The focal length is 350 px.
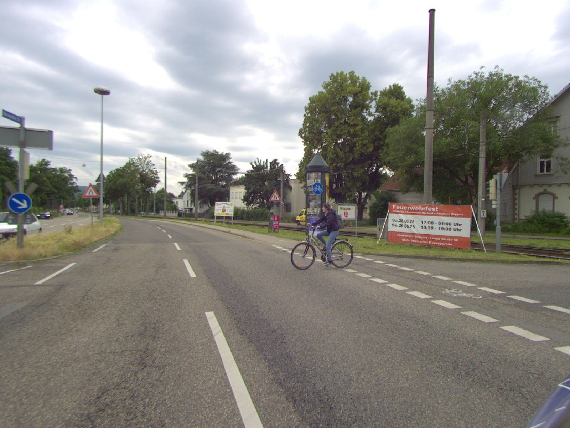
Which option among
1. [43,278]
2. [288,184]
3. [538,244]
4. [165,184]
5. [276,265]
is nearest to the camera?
[43,278]

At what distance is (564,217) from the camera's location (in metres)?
31.0

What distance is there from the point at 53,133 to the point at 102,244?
19.6 ft

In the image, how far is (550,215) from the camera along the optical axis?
31.3m

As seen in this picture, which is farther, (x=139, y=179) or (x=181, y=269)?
(x=139, y=179)

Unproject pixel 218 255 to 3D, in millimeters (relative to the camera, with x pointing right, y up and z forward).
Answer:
(-2248, -1349, 12015)

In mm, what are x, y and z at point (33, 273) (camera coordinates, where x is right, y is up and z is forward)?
(-5792, -1323, 8188)

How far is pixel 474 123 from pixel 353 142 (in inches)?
874

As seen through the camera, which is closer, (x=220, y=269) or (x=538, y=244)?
(x=220, y=269)

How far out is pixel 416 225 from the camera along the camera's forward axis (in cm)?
1571

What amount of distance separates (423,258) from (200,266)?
749 cm

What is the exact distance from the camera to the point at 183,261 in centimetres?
1035

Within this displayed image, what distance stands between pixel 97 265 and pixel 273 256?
5175mm

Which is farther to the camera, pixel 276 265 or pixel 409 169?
pixel 409 169

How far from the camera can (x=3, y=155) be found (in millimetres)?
62788

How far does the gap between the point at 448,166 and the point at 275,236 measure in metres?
24.6

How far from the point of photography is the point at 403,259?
11.6 m

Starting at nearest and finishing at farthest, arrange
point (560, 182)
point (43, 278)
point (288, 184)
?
point (43, 278)
point (560, 182)
point (288, 184)

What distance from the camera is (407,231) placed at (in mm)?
15896

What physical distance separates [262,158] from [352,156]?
21.9m

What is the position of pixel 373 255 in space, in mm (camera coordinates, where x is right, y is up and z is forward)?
(3088, -1397, 12295)

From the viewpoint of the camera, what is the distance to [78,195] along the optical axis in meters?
19.1

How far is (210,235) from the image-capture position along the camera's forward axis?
2129 centimetres
